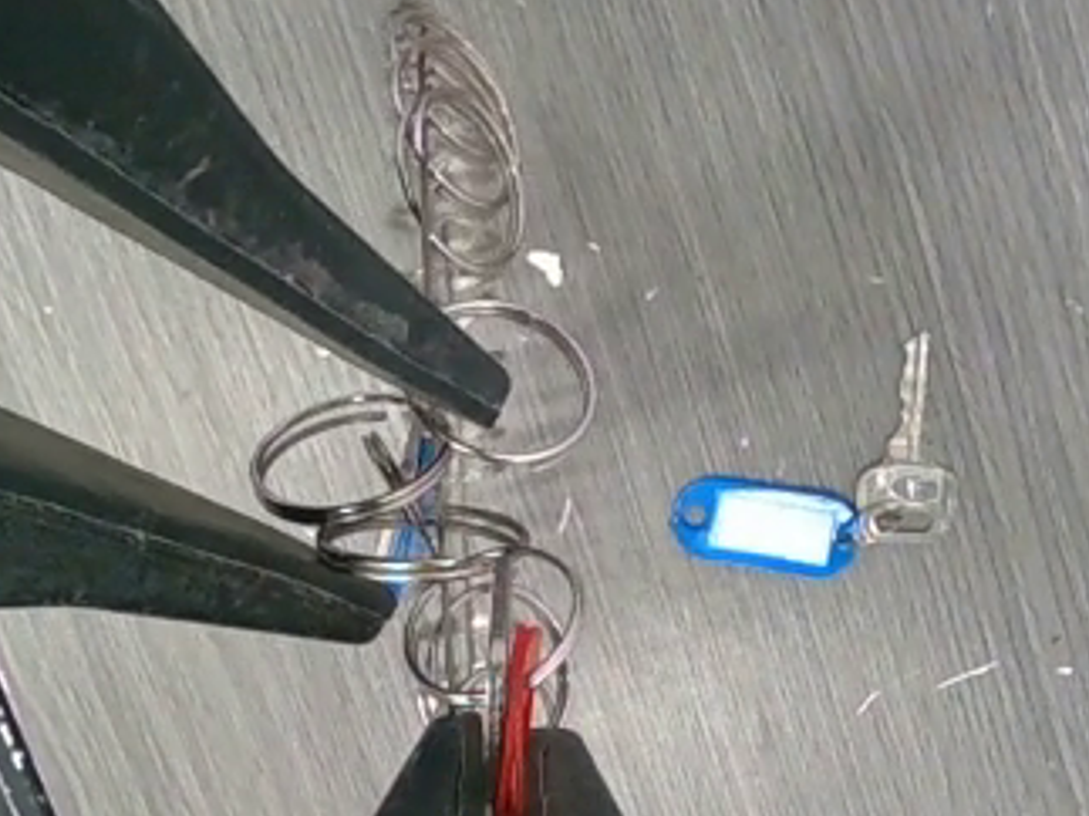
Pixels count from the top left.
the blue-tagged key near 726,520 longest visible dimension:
5 cm.
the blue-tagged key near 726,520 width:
2 cm.
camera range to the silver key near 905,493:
34 cm.
